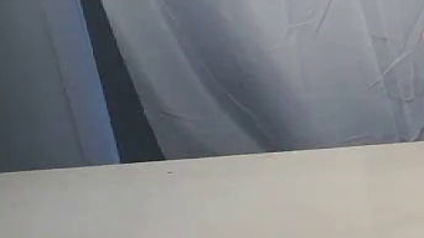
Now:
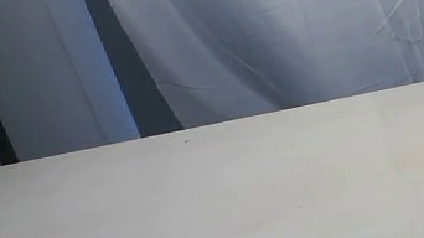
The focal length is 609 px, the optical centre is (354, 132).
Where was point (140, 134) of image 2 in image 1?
[122, 159]
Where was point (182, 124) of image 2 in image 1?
[166, 155]
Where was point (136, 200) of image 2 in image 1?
[113, 227]
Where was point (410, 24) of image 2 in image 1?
[404, 84]
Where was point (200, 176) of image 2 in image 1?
[180, 211]
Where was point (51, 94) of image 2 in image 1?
[36, 108]
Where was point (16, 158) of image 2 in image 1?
out of view
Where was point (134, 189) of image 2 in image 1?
[111, 216]
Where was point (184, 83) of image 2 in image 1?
[173, 113]
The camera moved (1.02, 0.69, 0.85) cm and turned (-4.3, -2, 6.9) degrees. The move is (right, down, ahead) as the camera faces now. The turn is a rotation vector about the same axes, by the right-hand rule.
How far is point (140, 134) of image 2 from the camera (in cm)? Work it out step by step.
Same point in image 1: (122, 159)
Lens distortion: small
With the camera's turn undone = (122, 159) rotated by (4.3, 2, -6.9) degrees = (149, 139)
Shift in x = 149 - 140 = 9 px, too small to triangulate
Depth: about 111.1 cm
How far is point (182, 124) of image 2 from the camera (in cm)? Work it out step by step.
Same point in image 1: (166, 155)
Lens distortion: small
With the camera's turn undone = (166, 155) rotated by (4.3, 2, -6.9) degrees = (191, 130)
Shift in x = 191 - 182 = 9 px, too small to triangulate
Depth: about 102.2 cm
